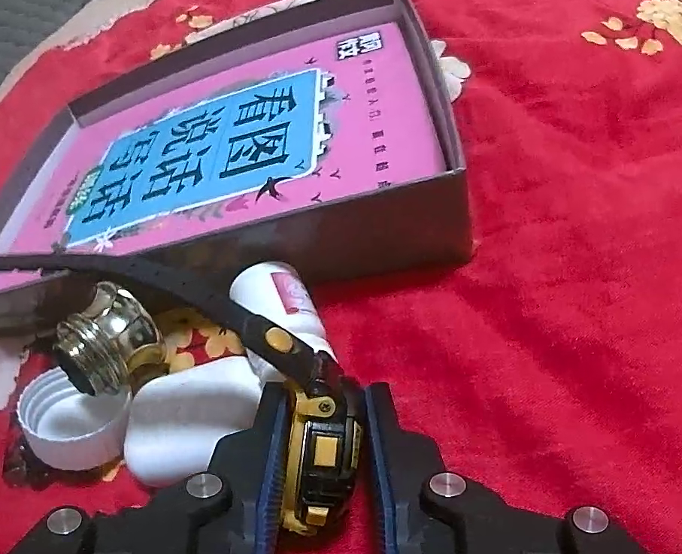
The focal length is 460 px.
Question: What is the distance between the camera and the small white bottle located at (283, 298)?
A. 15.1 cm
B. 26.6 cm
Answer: A.

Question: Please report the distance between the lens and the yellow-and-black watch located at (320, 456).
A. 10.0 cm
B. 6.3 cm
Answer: A.

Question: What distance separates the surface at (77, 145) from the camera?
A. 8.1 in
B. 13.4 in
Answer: B.

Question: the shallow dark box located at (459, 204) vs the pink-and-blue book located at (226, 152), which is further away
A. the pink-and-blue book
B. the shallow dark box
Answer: A.

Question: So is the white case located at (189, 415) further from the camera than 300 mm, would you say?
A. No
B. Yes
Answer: A.

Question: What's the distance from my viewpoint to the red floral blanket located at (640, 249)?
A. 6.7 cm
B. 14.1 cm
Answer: B.

